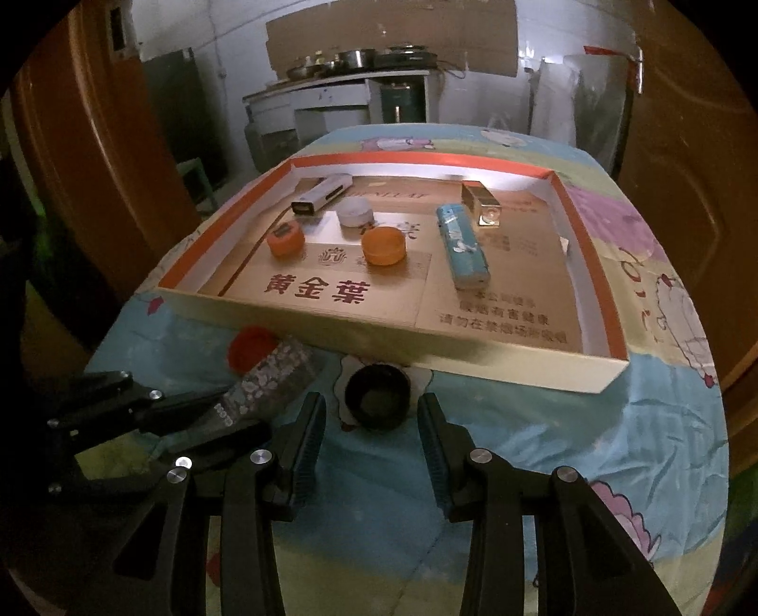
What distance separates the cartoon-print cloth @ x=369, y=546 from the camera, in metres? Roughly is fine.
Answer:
About 0.10 m.
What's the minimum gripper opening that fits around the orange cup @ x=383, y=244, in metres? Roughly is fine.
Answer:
Around 0.03 m, I'd say.
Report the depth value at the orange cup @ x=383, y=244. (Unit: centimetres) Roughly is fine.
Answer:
Somewhere near 19 cm.
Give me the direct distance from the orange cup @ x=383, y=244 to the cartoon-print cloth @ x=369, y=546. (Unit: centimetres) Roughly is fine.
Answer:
Looks like 18 cm.
